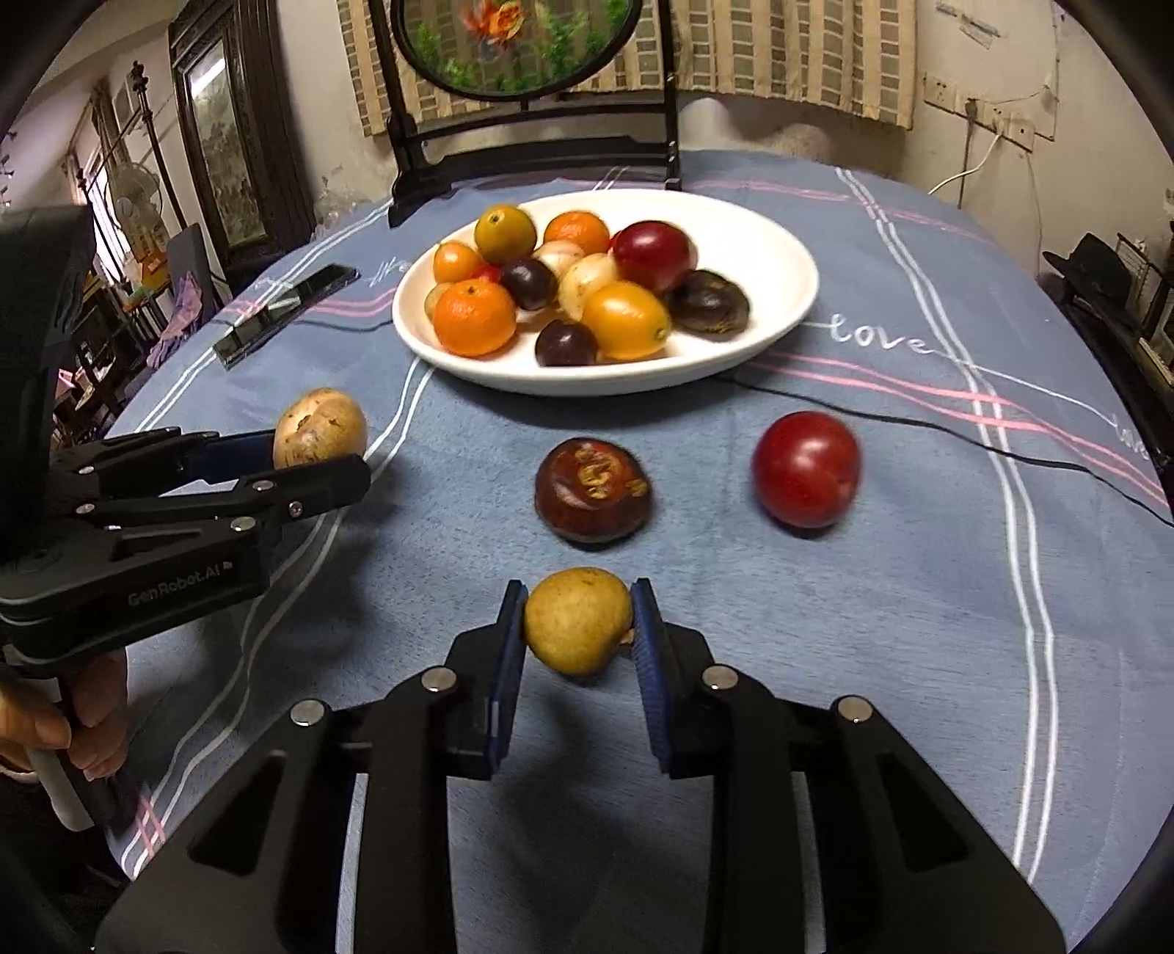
From the camera's view, would pushing the small yellow fruit near 577,621 on its left side make it slide toward the red plum? -> yes
Would the NumPy slice img[:, img.shape[1] // 2:] include the part of the white plate near 778,294? -> yes
If the camera were centred on the dark brown fruit near 593,490 and should pan to centre the red plum, which pan direction would be an error, left or right? -> left
Would a line sliding down from the top of the photo reach the red plum before the small yellow fruit near 577,621? -> yes
If they were exactly equal in size, which would fill more of the frame: the dark brown fruit near 593,490 or the small yellow fruit near 577,621? -> the small yellow fruit
Pulling the white plate near 778,294 toward the side edge of the photo it's closest to: left or right? -> right
